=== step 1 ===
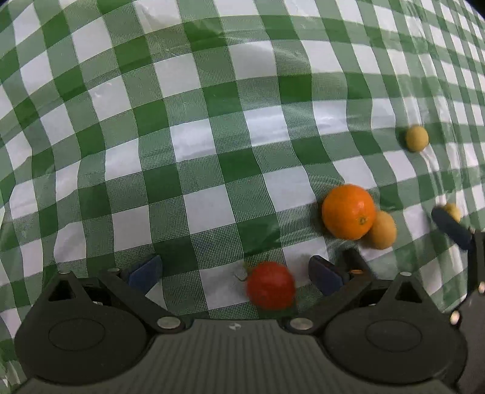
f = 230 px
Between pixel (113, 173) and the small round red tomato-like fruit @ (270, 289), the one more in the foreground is the small round red tomato-like fruit @ (270, 289).
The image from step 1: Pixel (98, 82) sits 14.3 centimeters from the camera.
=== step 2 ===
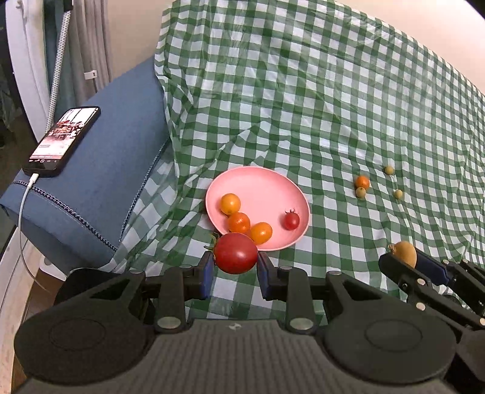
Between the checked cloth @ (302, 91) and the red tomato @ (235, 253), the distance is 61.5 centimeters.
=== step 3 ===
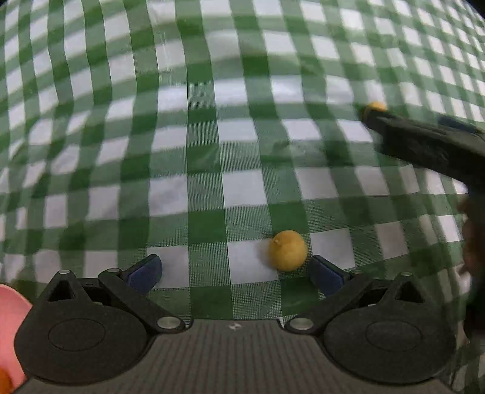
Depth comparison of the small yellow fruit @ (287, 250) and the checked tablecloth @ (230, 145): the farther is the checked tablecloth.
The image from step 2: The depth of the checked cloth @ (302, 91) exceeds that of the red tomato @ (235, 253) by 45.7 centimeters.
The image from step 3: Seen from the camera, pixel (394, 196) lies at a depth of 17.5 centimeters.
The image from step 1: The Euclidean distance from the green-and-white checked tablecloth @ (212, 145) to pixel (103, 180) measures 9.6 centimeters.
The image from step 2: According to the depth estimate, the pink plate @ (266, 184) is 47.1 centimeters from the camera.
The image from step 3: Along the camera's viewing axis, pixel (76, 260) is 14.9 centimeters out.
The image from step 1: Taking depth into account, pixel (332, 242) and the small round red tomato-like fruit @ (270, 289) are 6.1 centimeters apart.
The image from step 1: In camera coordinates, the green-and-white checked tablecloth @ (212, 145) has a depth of 17.4 centimeters.
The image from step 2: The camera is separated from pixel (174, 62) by 50.7 centimeters.
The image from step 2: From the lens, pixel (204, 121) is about 56.5 centimeters away.
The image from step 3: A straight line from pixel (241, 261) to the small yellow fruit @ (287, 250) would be 3.4 centimeters long.
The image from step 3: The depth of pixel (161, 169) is 18.2 centimeters.
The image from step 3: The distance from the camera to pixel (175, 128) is 20.0 centimeters.
